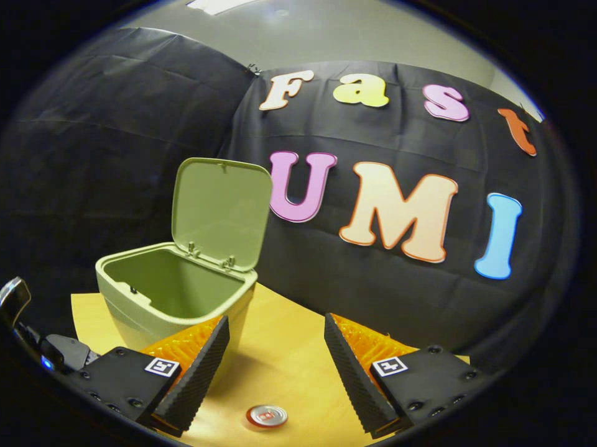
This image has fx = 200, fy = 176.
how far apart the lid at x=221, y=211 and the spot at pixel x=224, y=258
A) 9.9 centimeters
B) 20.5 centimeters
A
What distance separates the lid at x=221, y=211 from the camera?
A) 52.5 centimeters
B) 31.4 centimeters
B
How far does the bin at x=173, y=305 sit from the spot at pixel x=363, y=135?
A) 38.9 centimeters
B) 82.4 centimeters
B
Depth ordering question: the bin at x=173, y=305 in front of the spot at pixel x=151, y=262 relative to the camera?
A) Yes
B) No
B
